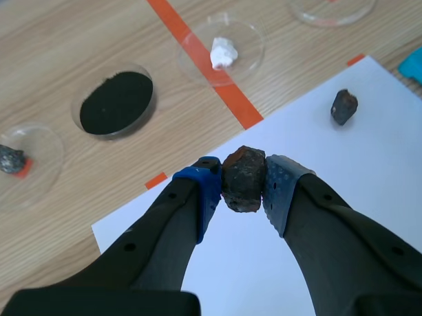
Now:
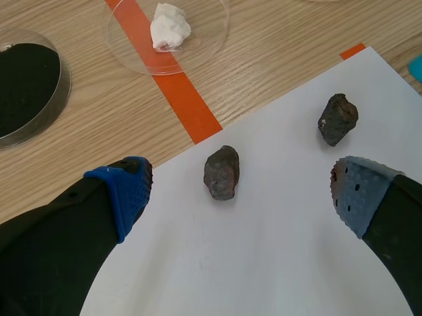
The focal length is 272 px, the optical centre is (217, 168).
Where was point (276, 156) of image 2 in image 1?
[302, 135]
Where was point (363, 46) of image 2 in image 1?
[363, 55]
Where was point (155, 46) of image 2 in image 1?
[213, 67]
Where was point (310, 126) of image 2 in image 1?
[326, 113]
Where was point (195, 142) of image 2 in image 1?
[245, 128]
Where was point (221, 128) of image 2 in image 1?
[262, 118]
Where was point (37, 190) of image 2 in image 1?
[142, 164]
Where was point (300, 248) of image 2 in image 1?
hidden
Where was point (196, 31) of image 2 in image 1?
[241, 54]
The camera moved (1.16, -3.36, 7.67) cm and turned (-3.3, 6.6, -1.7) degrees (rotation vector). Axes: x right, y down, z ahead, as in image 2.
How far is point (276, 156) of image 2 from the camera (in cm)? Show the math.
Match in image 1: (302, 135)
Lens distortion: small
With the camera's turn undone = (302, 135) rotated by (3.3, -6.6, 1.7) degrees = (270, 122)
Parallax in y = 122 − 156 = -34 px
Pixels from centre = 122 − 168 = -46 px
Depth = (focal length × move down − pixels from centre × move ahead) ÷ parallax = (272 × (-3.36) − (-46) × 7.67) ÷ (-34) = (-913.92 − (-352.82)) ÷ (-34) = -561.1 ÷ (-34) = 16.5 cm
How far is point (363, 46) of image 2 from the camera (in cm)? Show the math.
Match in image 1: (363, 55)
Lens distortion: small
With the camera's turn undone = (363, 55) rotated by (3.3, -6.6, 1.7) degrees = (331, 47)
Parallax in x = 331 − 363 = -32 px
Pixels from centre = 331 − 217 = 114 px
Depth = (focal length × move right − pixels from centre × move ahead) ÷ parallax = (272 × 1.16 − 114 × 7.67) ÷ (-32) = (315.52 − 874.38) ÷ (-32) = -558.86 ÷ (-32) = 17.5 cm
